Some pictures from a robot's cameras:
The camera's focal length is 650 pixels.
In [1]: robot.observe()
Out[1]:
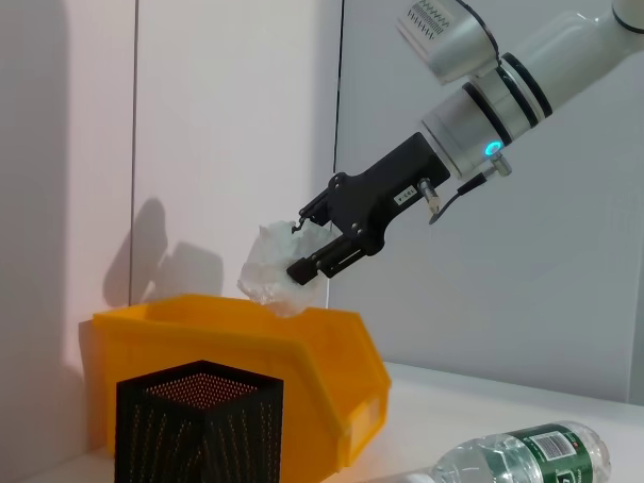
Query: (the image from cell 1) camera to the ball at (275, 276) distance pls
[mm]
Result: 529 millimeters
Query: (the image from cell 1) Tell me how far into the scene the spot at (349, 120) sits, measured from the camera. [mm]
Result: 916 millimeters
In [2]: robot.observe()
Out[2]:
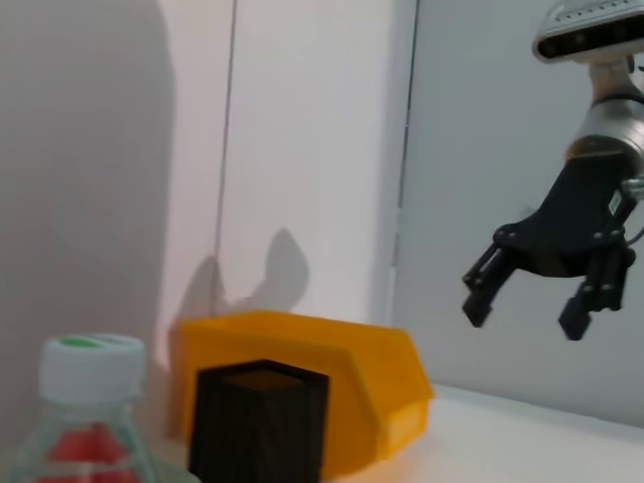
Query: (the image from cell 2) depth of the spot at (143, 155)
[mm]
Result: 587 millimeters
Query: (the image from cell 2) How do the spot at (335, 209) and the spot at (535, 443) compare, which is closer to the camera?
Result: the spot at (535, 443)
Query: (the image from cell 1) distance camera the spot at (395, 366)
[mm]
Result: 879 millimeters
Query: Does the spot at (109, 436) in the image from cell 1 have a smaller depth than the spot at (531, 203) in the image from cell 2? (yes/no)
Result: yes
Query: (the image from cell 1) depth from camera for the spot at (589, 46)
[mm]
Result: 461 millimeters
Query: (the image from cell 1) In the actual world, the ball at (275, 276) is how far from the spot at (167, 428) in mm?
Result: 195 millimeters
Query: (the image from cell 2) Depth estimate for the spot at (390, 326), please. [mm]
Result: 1012 millimeters
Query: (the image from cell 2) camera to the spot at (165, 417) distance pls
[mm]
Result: 638 millimeters
